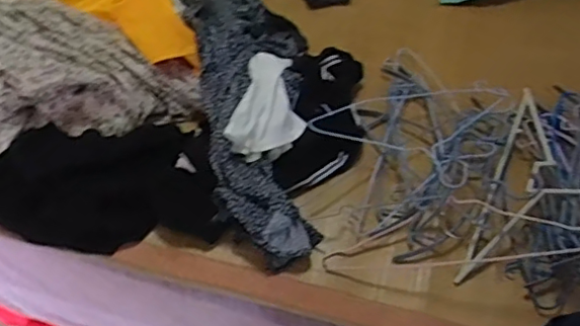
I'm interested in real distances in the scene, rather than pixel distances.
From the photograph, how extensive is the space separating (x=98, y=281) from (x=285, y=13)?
0.72 metres

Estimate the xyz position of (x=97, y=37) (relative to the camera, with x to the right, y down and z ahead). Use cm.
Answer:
(-36.4, -23.6, 115.3)

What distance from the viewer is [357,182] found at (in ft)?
3.56

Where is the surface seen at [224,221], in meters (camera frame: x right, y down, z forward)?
(-0.105, 0.093, 0.974)

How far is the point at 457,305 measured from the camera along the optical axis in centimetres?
95.1

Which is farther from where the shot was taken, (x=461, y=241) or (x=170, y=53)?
(x=170, y=53)

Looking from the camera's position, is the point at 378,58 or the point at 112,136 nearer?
the point at 112,136

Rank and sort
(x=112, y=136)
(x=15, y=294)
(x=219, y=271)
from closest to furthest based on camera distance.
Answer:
(x=219, y=271), (x=112, y=136), (x=15, y=294)

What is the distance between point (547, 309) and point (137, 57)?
81.6cm

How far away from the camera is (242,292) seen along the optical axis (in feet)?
3.14

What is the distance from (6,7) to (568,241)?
42.93 inches

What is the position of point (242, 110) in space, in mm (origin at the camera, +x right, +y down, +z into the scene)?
(-80, -87, 1026)

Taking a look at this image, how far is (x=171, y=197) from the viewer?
3.358 feet

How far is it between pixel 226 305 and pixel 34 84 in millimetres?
507

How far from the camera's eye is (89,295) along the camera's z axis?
1108mm

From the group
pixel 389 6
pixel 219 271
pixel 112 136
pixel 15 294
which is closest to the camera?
pixel 219 271

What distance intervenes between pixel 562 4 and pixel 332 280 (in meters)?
0.86

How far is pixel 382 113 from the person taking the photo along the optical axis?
1.15 meters

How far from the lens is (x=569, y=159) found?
107.9 cm

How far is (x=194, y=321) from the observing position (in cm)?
107.6

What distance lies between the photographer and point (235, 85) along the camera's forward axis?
1056 millimetres

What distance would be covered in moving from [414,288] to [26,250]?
651 mm
